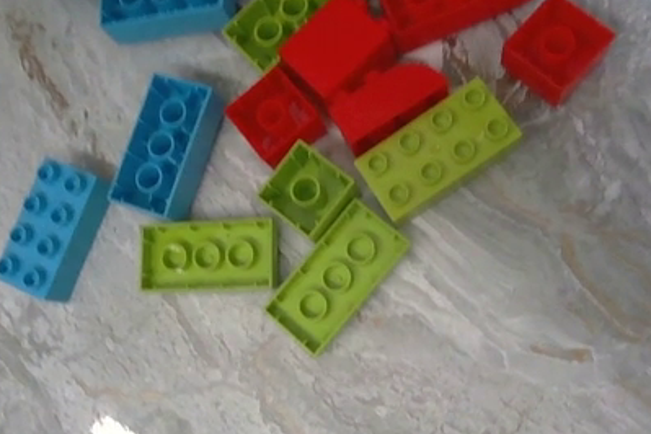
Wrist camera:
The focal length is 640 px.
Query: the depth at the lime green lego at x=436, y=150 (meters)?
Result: About 0.265 m from the camera.
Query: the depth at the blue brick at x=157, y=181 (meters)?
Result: About 0.300 m from the camera.
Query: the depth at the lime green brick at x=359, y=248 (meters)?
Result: About 0.278 m from the camera.
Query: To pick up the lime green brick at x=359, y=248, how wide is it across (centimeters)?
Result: Just about 3.1 cm.
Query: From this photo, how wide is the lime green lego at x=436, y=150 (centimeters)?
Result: Looks like 3.3 cm.
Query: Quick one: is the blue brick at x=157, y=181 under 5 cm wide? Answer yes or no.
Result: yes
